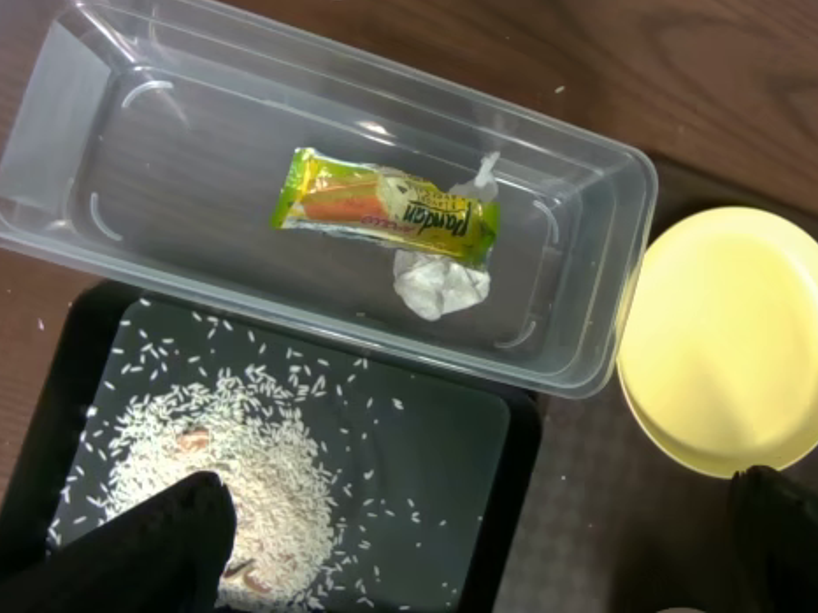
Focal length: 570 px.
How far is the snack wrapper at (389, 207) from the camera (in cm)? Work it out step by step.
True size: about 13.4 cm
Edges: (284, 185), (497, 230)
Size in pixels = sqrt((497 - 284)^2 + (230 - 185)^2) = 218 px
Depth = focal length * true size / size in pixels = 570 * 13.4 / 218 = 35.0 cm
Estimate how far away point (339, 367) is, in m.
0.365
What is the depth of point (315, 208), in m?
0.340
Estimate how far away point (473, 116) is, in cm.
33.3
